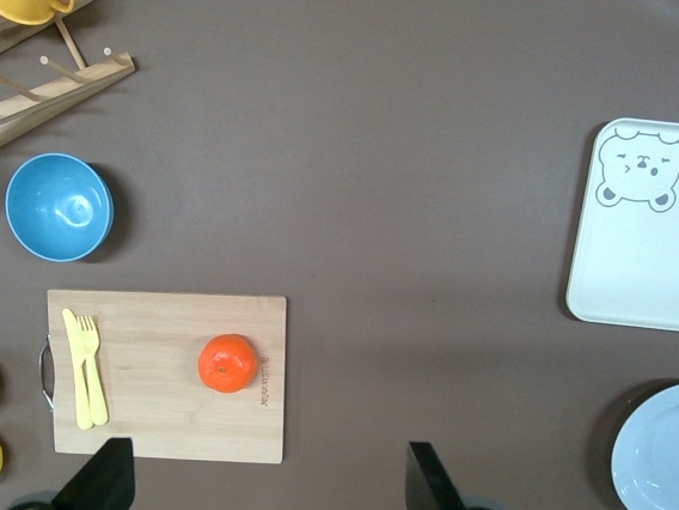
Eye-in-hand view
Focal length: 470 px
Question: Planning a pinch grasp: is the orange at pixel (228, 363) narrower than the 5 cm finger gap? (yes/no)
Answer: No

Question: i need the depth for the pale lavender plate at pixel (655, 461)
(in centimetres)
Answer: 63.8 cm

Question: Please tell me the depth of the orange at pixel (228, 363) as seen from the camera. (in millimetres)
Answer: 579 mm

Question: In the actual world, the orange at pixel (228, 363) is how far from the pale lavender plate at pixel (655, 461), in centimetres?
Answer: 60.3 cm

